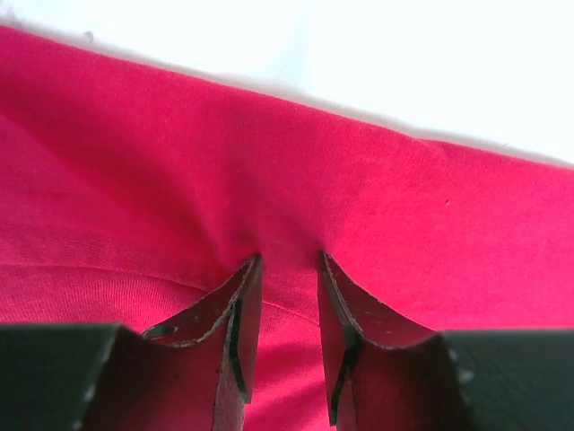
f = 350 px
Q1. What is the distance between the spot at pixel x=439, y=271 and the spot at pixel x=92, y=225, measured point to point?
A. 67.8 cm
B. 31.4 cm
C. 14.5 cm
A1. C

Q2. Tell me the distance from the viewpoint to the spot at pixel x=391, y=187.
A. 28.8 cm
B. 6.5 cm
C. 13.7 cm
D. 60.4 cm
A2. C

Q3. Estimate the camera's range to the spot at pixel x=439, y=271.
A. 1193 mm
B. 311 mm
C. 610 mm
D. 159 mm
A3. D

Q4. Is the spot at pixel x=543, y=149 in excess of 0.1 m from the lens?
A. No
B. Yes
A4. B

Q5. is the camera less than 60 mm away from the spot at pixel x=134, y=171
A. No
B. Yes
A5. A

